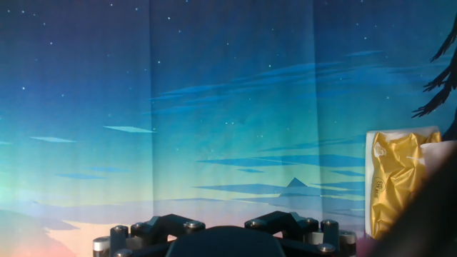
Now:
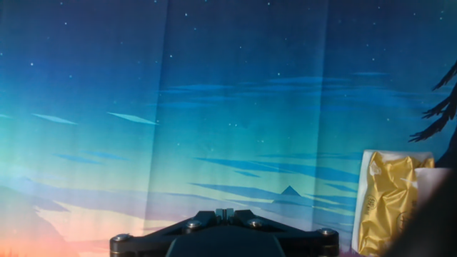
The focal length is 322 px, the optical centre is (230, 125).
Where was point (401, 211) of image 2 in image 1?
[411, 190]
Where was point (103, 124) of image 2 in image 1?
[101, 138]
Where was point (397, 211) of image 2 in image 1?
[407, 191]
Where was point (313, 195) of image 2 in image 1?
[320, 184]
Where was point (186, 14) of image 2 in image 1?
[169, 17]
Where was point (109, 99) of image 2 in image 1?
[103, 113]
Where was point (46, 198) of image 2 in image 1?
[54, 218]
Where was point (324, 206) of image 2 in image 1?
[332, 194]
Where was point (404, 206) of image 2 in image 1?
[413, 185]
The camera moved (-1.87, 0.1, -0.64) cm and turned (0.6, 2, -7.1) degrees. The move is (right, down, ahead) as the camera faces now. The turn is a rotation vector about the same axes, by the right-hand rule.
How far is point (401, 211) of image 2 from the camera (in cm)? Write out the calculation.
Same point in image 1: (411, 190)
Lens distortion: small
Without the rotation = (411, 190) rotated by (-0.6, -2, 7.1) degrees = (388, 213)
Parallax in x = 388 - 401 = -13 px
Pixels from centre = 388 - 230 = 158 px
Depth = (focal length * move right - pixels from centre * move ahead) / parallax = (322 * (-1.87) - 158 * (-0.64)) / (-13) = (-602.14 - (-101.12)) / (-13) = -501.02 / (-13) = 38.5 cm
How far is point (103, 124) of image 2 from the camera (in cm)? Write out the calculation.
Same point in image 1: (101, 138)
Lens distortion: small
Without the rotation = (101, 138) rotated by (-0.6, -2, 7.1) degrees = (87, 125)
Parallax in x = 87 - 103 = -16 px
Pixels from centre = 87 - 230 = -143 px
Depth = (focal length * move right - pixels from centre * move ahead) / parallax = (322 * (-1.87) - (-143) * (-0.64)) / (-16) = (-602.14 - 91.52) / (-16) = -693.66 / (-16) = 43.4 cm
